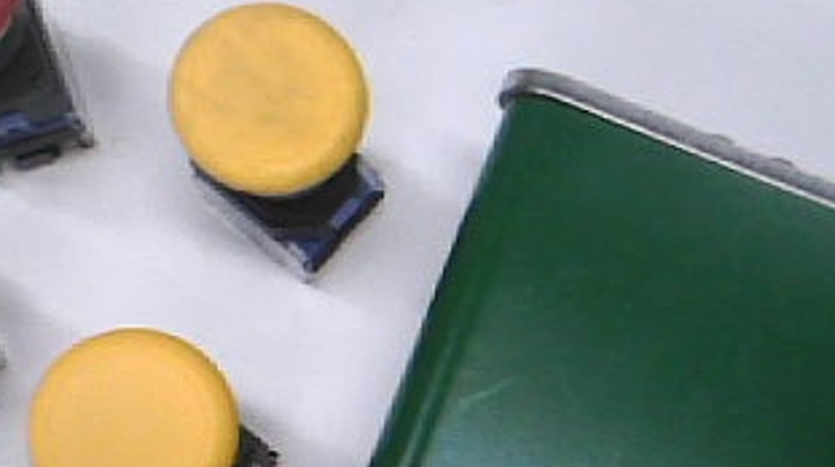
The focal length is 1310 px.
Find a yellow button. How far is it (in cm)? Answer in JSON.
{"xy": [267, 92], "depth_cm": 25.5}
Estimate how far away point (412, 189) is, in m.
0.33
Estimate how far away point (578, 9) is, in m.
0.34
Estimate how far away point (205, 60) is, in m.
0.26
